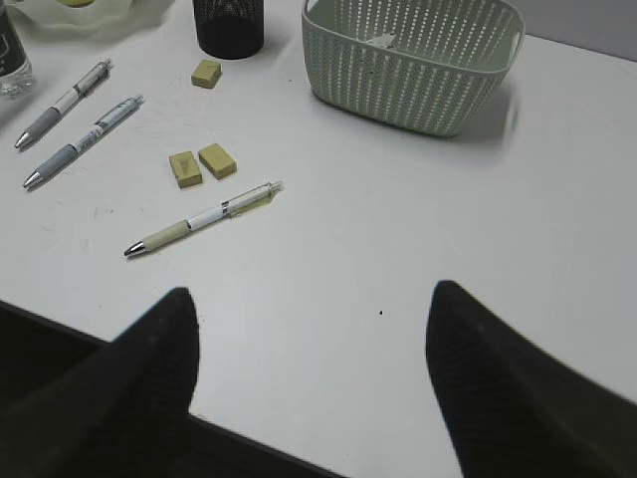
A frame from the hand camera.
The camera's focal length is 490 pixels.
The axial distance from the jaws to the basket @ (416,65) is 354 mm.
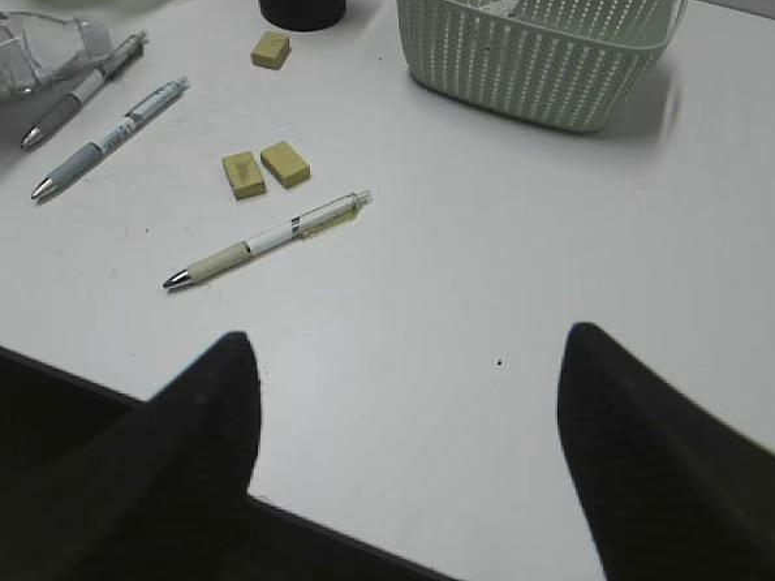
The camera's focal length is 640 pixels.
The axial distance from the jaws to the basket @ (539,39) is 356 mm.
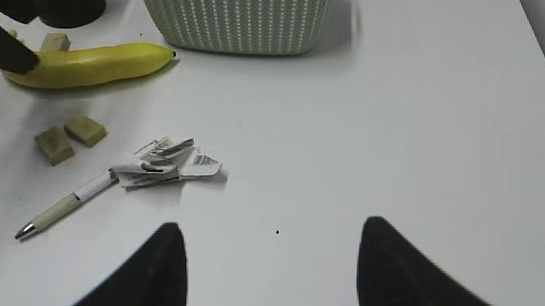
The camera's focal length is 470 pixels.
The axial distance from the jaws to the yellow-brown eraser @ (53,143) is 292 mm.
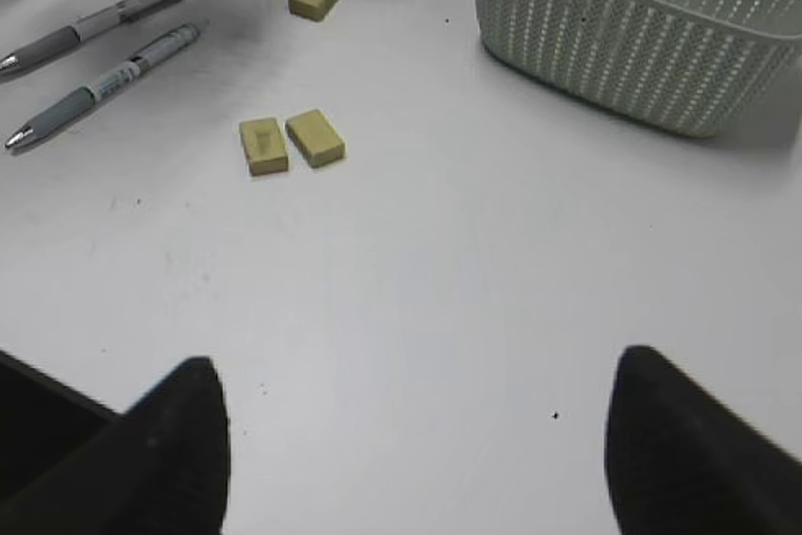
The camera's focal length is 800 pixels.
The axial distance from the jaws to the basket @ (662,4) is 340 mm.
